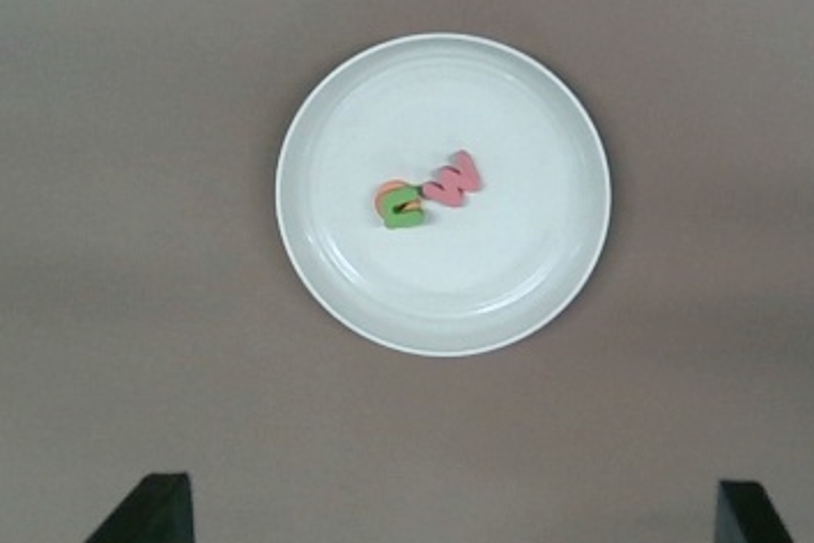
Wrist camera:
fingertips to the round shallow cream-beige plate @ (x=327, y=116) = left by 3.9 inches, up by 2.1 inches, forward by 14.6 inches
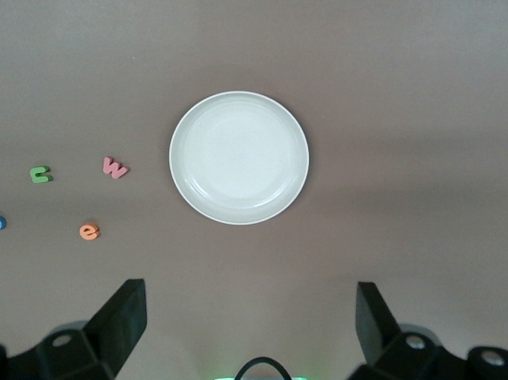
fingertips to the beige plate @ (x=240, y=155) = left by 1.6 inches, up by 0.9 inches, forward by 14.5 inches
